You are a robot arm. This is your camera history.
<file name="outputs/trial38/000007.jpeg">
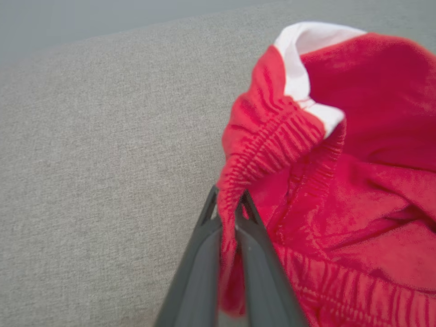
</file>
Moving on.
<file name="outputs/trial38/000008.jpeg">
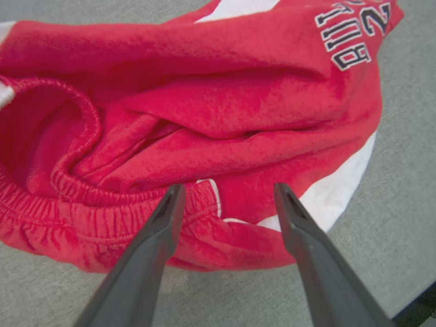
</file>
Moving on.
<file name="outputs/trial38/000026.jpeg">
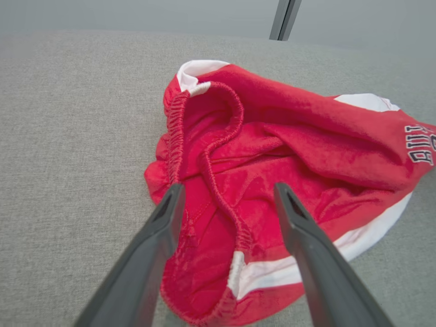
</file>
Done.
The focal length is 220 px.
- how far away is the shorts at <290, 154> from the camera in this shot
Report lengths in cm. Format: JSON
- {"answer_cm": 19.0}
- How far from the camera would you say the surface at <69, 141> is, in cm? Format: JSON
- {"answer_cm": 20.7}
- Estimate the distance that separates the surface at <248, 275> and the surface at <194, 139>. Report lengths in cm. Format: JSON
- {"answer_cm": 12.0}
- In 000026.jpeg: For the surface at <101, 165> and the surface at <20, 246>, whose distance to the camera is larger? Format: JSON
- {"answer": "surface at <101, 165>"}
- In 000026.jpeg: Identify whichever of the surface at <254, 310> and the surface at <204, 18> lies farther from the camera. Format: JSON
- {"answer": "surface at <204, 18>"}
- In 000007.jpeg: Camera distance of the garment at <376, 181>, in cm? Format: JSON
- {"answer_cm": 13.0}
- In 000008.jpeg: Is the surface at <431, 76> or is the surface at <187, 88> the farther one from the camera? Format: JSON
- {"answer": "surface at <431, 76>"}
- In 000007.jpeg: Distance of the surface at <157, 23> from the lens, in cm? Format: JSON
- {"answer_cm": 27.9}
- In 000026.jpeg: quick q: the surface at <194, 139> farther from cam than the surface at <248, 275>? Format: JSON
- {"answer": true}
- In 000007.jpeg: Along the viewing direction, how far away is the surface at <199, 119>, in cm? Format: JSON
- {"answer_cm": 18.4}
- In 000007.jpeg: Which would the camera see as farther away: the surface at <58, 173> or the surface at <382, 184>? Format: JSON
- {"answer": "surface at <58, 173>"}
